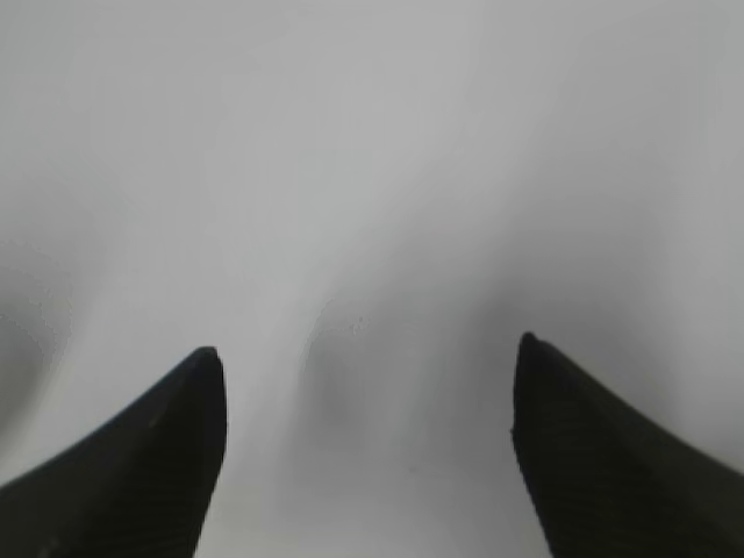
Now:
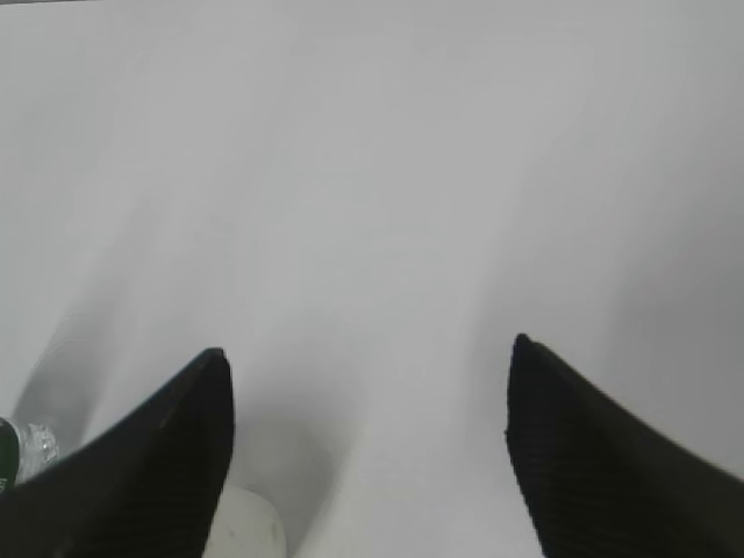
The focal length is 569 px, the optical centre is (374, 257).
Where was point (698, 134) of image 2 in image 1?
[539, 44]
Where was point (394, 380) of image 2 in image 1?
[171, 297]
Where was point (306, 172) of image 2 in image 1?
[83, 41]
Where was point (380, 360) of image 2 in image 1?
[155, 273]
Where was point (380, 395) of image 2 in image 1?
[149, 316]
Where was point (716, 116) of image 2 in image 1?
[558, 29]
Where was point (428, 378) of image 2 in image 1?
[216, 294]
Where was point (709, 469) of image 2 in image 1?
on the gripper
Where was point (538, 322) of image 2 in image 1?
[357, 231]
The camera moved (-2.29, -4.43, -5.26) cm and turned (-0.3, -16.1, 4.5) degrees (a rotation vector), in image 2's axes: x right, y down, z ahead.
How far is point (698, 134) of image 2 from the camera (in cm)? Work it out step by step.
Match in image 1: (539, 44)
Lens distortion: small
Without the rotation = (539, 44) rotated by (0.3, 16.1, -4.5) degrees = (713, -8)
Parallax in y = -8 - 134 = -142 px
Pixels from centre = -8 - 257 = -265 px
Depth = (focal length × move down - pixels from centre × move ahead) / parallax = (569 × (-4.43) - (-265) × (-5.26)) / (-142) = (-2520.67 - 1393.9) / (-142) = -3914.57 / (-142) = 27.6 cm
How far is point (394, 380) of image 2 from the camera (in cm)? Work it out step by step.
Match in image 1: (171, 297)
Lens distortion: small
Without the rotation = (171, 297) rotated by (0.3, 16.1, -4.5) degrees = (342, 301)
Parallax in y = 301 - 380 = -79 px
Pixels from centre = 301 - 257 = 44 px
Depth = (focal length × move down - pixels from centre × move ahead) / parallax = (569 × (-4.43) - 44 × (-5.26)) / (-79) = (-2520.67 - (-231.44)) / (-79) = -2289.23 / (-79) = 29.0 cm
